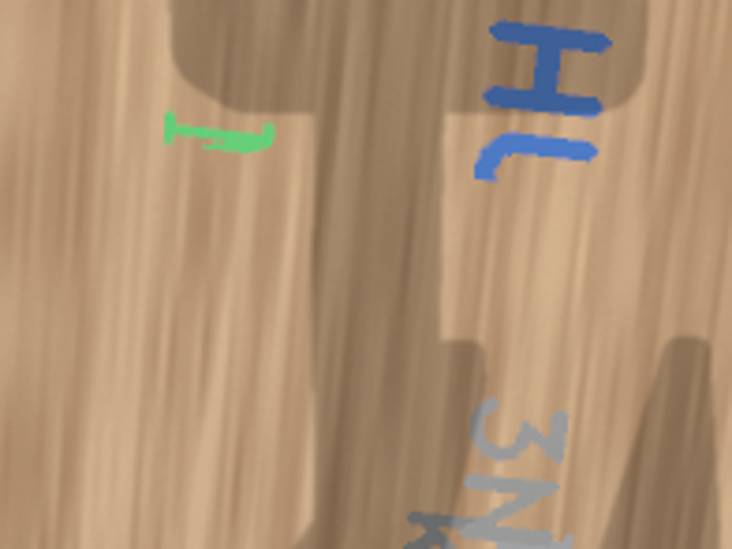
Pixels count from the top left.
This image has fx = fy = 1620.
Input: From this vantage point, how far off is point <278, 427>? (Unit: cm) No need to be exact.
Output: 21 cm
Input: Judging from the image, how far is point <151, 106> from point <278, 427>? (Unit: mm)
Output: 44 mm
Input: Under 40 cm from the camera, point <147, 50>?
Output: yes
